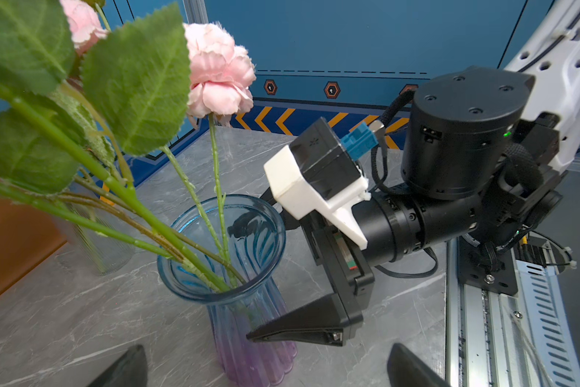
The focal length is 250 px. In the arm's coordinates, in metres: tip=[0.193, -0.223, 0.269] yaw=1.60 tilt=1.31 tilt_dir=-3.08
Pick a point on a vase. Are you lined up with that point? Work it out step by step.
Vase: pixel (248, 364)
Where the gripper would land if lowered vertically: below the image
Gap right in the image ≈ -0.039 m
Gap up in the image ≈ 0.062 m
Image right, in the arm's axes = (cos(yaw), sin(yaw)) = (cos(1.60), sin(1.60)) = (-0.029, 1.000)
Image up, in the arm's axes = (-sin(yaw), cos(yaw)) = (-1.000, -0.029)
Move = gap right · image right + gap up · image up = -0.039 · (-0.029, 1.000) + 0.062 · (-1.000, -0.029) = (-0.061, -0.041) m
Target = tip + move = (0.193, -0.223) + (-0.061, -0.041) = (0.132, -0.264) m
Length of the move = √((-0.061)² + (-0.041)²) = 0.073 m
Lined up (within 0.02 m)? 0.073 ≥ 0.02, so no
